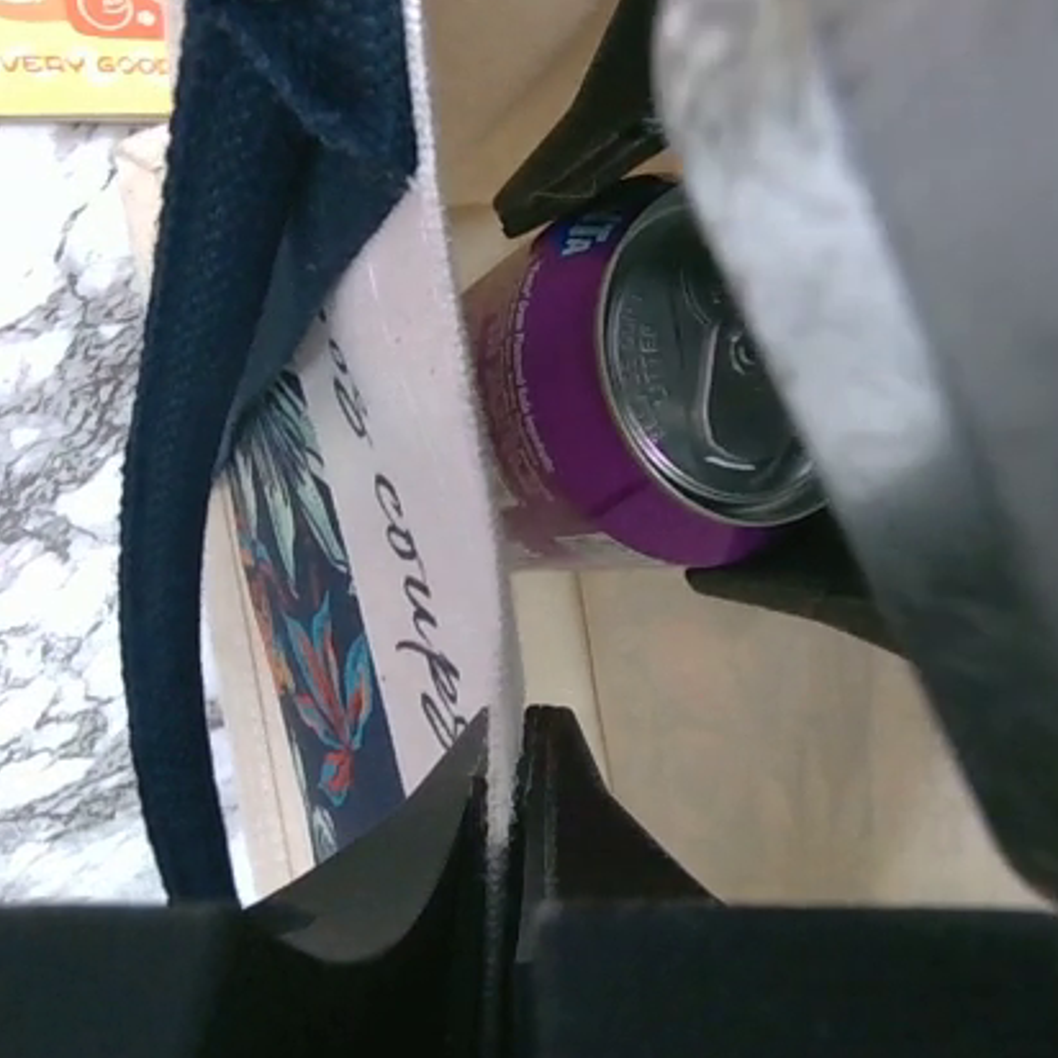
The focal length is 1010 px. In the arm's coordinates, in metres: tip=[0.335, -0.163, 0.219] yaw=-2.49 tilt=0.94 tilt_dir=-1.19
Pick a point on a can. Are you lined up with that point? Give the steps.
Can: pixel (648, 448)
Going straight down, the gripper lands at: (341, 668)
Gap right in the picture ≈ 0.018 m
Gap up in the picture ≈ 0.042 m
Picture right, in the arm's axes = (cos(yaw), sin(yaw)) = (cos(-2.49), sin(-2.49)) = (-0.795, -0.606)
Picture up, in the arm's axes = (-sin(yaw), cos(yaw)) = (0.606, -0.795)
Move = gap right × picture right + gap up × picture up = 0.018 × (-0.795, -0.606) + 0.042 × (0.606, -0.795) = (0.011, -0.044) m
Goal = tip + move = (0.335, -0.163) + (0.011, -0.044) = (0.346, -0.207) m
Distance to move = √(0.011² + (-0.044)²) = 0.045 m
Lined up (within 0.02 m)? 0.045 ≥ 0.02, so no
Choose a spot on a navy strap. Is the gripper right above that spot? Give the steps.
Navy strap: pixel (288, 62)
Going straight down, the gripper lands at: (341, 668)
Gap right in the picture ≈ -0.037 m
Gap up in the picture ≈ 0.071 m
Picture right, in the arm's axes = (cos(yaw), sin(yaw)) = (cos(-2.49), sin(-2.49)) = (-0.795, -0.606)
Picture up, in the arm's axes = (-sin(yaw), cos(yaw)) = (0.606, -0.795)
Move = gap right × picture right + gap up × picture up = -0.037 × (-0.795, -0.606) + 0.071 × (0.606, -0.795) = (0.072, -0.034) m
Goal = tip + move = (0.335, -0.163) + (0.072, -0.034) = (0.407, -0.197) m
Distance to move = √(0.072² + (-0.034)²) = 0.080 m
Lined up (within 0.02 m)? 0.080 ≥ 0.02, so no
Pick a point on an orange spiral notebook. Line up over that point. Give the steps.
Orange spiral notebook: pixel (26, 44)
Going straight down, the gripper lands at: (341, 668)
Gap right in the picture ≈ -0.093 m
Gap up in the picture ≈ 0.184 m
Picture right, in the arm's axes = (cos(yaw), sin(yaw)) = (cos(-2.49), sin(-2.49)) = (-0.795, -0.606)
Picture up, in the arm's axes = (-sin(yaw), cos(yaw)) = (0.606, -0.795)
Move = gap right × picture right + gap up × picture up = -0.093 × (-0.795, -0.606) + 0.184 × (0.606, -0.795) = (0.185, -0.090) m
Goal = tip + move = (0.335, -0.163) + (0.185, -0.090) = (0.520, -0.253) m
Distance to move = √(0.185² + (-0.090)²) = 0.206 m
Lined up to begin with (within 0.02 m)? 0.206 ≥ 0.02, so no
